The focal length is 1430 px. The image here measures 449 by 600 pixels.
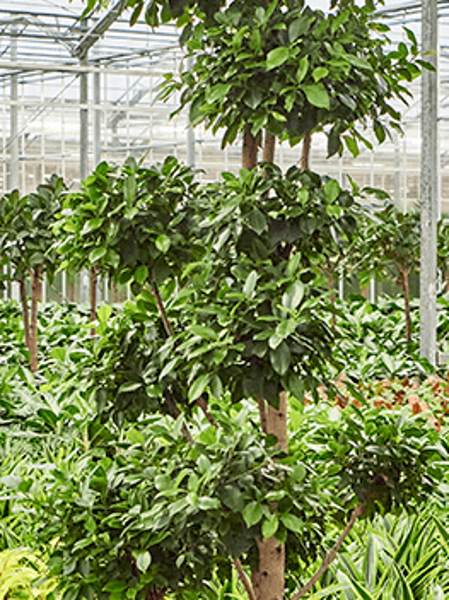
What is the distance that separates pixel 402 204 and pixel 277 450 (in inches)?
634

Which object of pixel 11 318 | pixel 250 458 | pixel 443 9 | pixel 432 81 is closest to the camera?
pixel 250 458

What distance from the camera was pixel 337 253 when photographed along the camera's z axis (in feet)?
10.4

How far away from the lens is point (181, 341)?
3.00 meters

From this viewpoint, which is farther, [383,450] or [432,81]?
[432,81]

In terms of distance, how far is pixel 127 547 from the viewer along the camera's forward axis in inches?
117

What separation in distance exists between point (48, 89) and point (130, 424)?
1901cm

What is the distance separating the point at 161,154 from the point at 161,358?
1761 centimetres

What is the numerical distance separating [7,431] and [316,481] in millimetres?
4169

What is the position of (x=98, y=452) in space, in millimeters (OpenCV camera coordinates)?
(-279, 336, 3158)

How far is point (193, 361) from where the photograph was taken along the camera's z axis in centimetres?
299

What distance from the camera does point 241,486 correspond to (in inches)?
116

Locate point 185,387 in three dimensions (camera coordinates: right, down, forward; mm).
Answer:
(-87, 192, 3155)

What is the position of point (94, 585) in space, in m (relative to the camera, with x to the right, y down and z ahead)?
(-0.27, 0.59, 2.96)

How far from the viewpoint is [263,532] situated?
286 cm

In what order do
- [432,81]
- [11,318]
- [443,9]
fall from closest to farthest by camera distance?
[432,81]
[11,318]
[443,9]

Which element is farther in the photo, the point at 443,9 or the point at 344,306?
the point at 443,9

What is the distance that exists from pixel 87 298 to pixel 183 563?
1613 centimetres

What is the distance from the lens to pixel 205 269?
303 centimetres

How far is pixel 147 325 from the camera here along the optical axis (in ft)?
10.4

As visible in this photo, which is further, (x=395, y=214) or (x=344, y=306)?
(x=395, y=214)

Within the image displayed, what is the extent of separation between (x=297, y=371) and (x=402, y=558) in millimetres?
1558

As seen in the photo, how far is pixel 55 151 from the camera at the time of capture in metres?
21.5
